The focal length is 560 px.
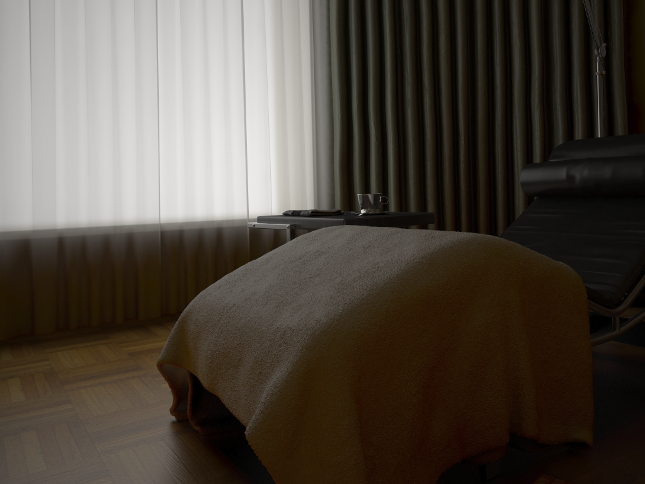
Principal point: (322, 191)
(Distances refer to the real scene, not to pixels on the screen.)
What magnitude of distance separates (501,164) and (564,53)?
64cm

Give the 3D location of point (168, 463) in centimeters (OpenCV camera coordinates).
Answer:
(-35, 62, 128)

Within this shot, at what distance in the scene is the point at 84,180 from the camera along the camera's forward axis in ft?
8.17

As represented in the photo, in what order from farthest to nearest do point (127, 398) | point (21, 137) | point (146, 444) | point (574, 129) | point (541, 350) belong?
1. point (574, 129)
2. point (21, 137)
3. point (127, 398)
4. point (146, 444)
5. point (541, 350)

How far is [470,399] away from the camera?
3.69ft

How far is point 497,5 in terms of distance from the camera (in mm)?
2944

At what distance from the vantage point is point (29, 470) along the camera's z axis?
1260 millimetres

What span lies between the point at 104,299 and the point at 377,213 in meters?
1.33

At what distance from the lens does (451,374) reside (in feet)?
3.66

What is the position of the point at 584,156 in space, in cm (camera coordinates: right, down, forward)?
(99, -13, 210)

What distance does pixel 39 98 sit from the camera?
2.36 metres

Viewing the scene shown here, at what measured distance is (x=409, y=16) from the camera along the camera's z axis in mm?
2998

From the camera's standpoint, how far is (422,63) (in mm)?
3009

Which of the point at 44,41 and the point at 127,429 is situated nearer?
the point at 127,429

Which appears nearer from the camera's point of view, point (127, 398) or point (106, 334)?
point (127, 398)

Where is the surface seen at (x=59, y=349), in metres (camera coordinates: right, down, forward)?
(-1.07, 0.64, 2.25)

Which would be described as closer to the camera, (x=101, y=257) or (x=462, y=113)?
(x=101, y=257)

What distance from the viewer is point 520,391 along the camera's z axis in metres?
1.17

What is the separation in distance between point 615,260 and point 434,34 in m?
1.81

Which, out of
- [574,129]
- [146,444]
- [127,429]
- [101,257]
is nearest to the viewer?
[146,444]

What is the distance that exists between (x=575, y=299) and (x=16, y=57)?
2303mm

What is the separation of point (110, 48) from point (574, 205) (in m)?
2.07

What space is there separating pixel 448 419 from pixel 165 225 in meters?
1.90
